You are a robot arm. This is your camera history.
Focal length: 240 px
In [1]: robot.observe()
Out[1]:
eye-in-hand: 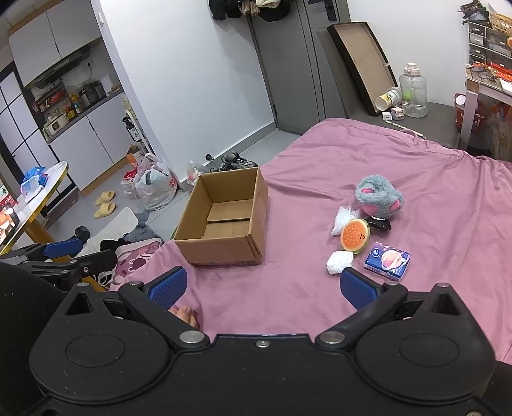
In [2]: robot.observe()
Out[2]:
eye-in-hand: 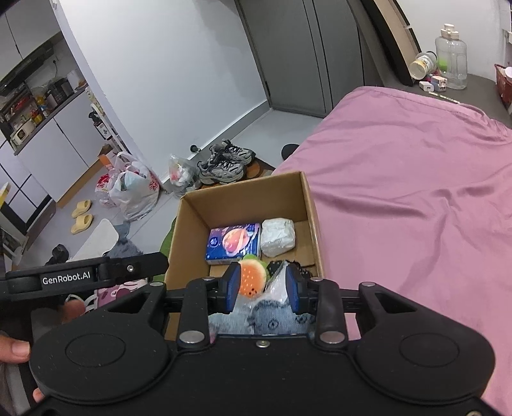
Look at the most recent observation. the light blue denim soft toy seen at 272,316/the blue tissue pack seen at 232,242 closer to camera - The light blue denim soft toy.
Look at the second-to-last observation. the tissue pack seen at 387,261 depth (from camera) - 35.8 cm.
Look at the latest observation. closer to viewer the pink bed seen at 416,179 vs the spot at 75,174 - The pink bed seen at 416,179.
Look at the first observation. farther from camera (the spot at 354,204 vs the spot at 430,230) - The spot at 354,204.
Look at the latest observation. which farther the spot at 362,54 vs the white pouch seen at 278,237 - The spot at 362,54.
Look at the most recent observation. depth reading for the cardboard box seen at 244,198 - 29.9 cm.
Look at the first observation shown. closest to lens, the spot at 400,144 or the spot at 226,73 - The spot at 400,144.
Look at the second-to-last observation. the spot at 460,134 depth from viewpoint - 62.9 cm.
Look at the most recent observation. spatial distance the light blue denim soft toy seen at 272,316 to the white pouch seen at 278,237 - 11.8 cm.
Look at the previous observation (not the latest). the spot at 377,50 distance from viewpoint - 88.1 cm.
